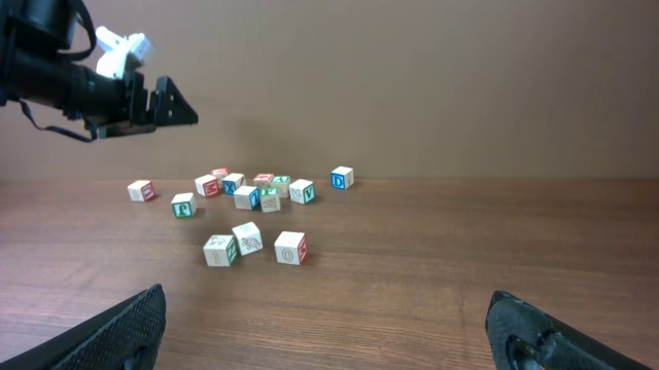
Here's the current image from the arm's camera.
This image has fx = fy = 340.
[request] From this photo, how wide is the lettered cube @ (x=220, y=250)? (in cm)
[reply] Approximately 4.0 cm
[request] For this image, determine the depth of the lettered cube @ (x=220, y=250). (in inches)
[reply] Approximately 16.2 in
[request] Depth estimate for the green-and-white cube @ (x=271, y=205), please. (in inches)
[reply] Approximately 21.5 in
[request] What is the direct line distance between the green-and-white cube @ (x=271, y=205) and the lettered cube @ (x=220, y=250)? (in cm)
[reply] Approximately 14.9 cm
